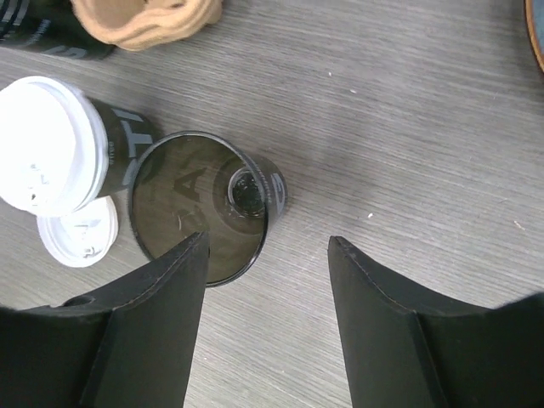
[request] How far does the surface at column 235, row 181 sit from the surface at column 267, row 252?
[reply] 6.4 cm
[request] At what distance from the camera does the surface at column 235, row 181 appear?
[reply] 27.5 cm
[request] Depth of the surface at column 166, row 360 from the viewer?
[reply] 9.3 cm
[request] I need to know if the surface at column 469, row 127 is closer than 10 cm to the camera. Answer yes or no.
[reply] No
[request] dist the surface at column 235, row 136 to the surface at column 399, row 84?
[reply] 12.9 cm
